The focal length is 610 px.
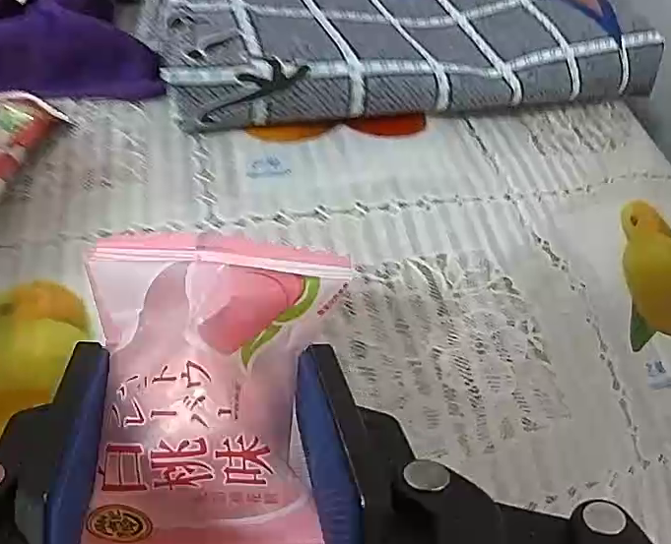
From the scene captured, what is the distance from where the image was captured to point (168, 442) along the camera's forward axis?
0.344 feet

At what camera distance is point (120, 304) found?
110mm

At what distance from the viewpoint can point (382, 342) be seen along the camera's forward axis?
0.193 metres

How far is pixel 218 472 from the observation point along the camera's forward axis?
0.107 metres

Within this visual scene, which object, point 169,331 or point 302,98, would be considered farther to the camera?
point 302,98

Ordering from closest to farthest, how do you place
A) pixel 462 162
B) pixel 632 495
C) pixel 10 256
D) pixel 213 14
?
pixel 632 495 < pixel 10 256 < pixel 213 14 < pixel 462 162

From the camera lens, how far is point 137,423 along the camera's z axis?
0.346 ft

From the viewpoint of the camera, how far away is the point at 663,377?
0.647 ft

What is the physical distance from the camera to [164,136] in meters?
0.237

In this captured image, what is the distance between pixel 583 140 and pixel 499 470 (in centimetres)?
17.4

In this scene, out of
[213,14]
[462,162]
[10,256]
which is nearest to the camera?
[10,256]

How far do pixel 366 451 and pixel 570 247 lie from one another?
0.167 metres

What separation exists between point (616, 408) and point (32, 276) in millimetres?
204

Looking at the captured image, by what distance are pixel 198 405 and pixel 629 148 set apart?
0.258 m

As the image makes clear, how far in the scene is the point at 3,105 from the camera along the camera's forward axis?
21.7 centimetres

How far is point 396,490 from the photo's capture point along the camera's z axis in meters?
0.084

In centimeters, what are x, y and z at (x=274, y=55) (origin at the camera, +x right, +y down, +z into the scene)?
(-2.2, -8.4, 22.3)

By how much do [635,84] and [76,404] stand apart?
310 millimetres

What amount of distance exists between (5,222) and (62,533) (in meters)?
0.163

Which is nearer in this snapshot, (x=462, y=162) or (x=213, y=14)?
(x=213, y=14)

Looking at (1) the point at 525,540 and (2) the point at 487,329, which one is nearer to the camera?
(1) the point at 525,540

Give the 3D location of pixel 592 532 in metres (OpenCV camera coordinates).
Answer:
(0.038, 0.037, 0.075)

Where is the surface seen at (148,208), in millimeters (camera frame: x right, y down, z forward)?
(-68, -23, 212)
